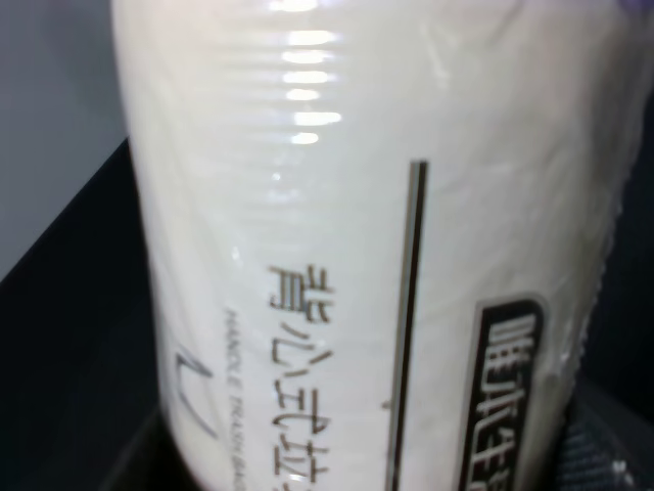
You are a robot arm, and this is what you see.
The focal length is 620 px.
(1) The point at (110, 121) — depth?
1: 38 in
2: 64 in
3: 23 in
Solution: 3
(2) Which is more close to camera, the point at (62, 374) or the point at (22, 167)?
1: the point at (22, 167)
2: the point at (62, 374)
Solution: 2
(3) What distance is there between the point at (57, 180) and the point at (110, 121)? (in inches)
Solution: 3 in
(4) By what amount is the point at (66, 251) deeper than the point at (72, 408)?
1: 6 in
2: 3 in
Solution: 2
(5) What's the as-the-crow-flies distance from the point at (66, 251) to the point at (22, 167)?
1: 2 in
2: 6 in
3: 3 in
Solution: 3
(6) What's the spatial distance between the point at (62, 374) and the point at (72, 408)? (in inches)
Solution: 1 in
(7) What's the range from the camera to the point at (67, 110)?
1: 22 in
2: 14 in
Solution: 1
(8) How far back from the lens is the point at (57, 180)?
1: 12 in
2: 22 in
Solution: 2
